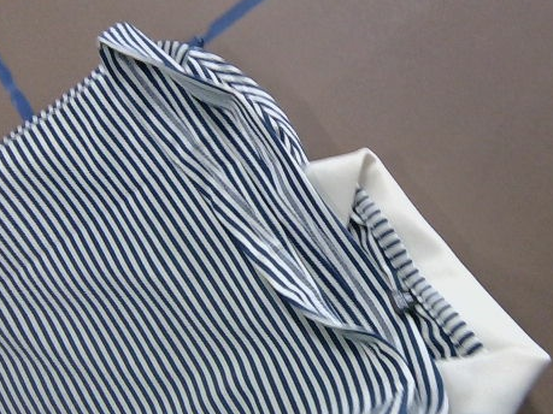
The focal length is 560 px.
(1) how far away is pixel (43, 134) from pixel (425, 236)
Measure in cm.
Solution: 25.3
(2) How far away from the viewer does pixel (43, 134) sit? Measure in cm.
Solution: 37.8
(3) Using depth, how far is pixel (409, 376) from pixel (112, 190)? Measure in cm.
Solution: 20.9
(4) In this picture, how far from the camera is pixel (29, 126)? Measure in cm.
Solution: 38.6
